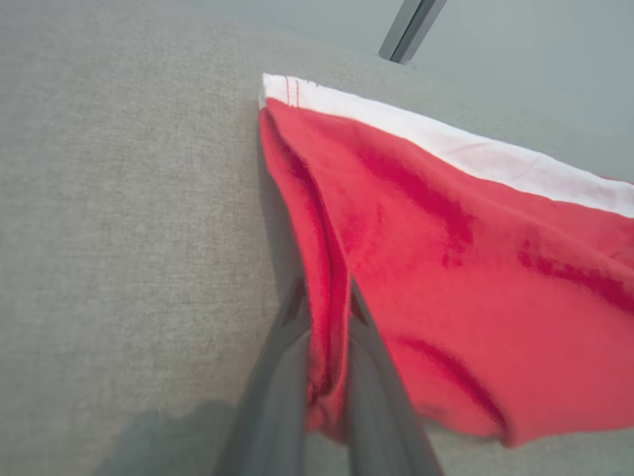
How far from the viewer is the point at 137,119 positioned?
0.137 meters

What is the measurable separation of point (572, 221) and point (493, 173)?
0.187 feet

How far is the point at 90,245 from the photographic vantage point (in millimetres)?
103

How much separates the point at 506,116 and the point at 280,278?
0.280m

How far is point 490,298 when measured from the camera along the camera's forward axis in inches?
5.47

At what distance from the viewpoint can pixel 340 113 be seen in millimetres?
174

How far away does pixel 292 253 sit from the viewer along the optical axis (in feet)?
0.413

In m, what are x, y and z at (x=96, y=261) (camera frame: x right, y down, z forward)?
(-0.068, 0.007, 0.101)

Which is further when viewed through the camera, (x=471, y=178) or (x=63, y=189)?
(x=471, y=178)

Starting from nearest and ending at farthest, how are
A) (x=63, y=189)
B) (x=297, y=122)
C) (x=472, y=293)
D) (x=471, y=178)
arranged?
(x=63, y=189)
(x=472, y=293)
(x=297, y=122)
(x=471, y=178)

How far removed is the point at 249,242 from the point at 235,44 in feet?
0.468

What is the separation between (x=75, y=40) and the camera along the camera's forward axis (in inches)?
6.07

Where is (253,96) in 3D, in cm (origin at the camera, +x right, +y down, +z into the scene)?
(-3.3, -7.3, 17.3)

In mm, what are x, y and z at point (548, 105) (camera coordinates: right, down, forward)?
(527, -303, 712)

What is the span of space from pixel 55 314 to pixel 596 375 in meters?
0.207

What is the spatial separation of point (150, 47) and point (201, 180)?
9.3cm

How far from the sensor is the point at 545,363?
0.127 meters

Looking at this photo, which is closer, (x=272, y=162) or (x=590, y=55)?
(x=272, y=162)

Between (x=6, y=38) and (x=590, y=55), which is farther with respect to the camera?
(x=590, y=55)

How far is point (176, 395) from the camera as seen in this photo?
3.52 inches

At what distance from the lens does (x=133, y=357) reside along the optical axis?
0.091 metres

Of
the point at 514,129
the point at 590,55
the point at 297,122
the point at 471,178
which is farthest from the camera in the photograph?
the point at 590,55

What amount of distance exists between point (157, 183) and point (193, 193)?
0.042 ft
